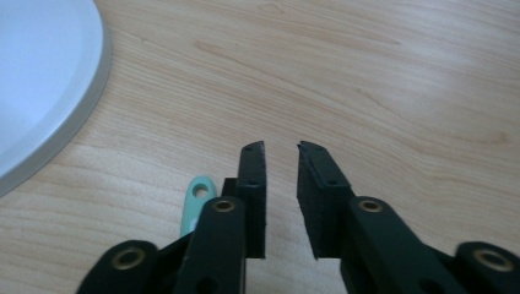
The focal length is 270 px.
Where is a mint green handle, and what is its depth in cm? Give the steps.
Location: (201, 192)
Endpoints: (181, 221), (209, 179)
Span in pixels = sqrt((209 - 181)^2 + (221 - 179)^2) = 50 px
Actual span: about 2.4 cm
Depth = focal length * actual span / span in pixels = 270 * 2.4 / 50 = 13.0 cm
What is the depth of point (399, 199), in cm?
14.7
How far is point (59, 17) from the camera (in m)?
0.18
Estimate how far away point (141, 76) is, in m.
0.17
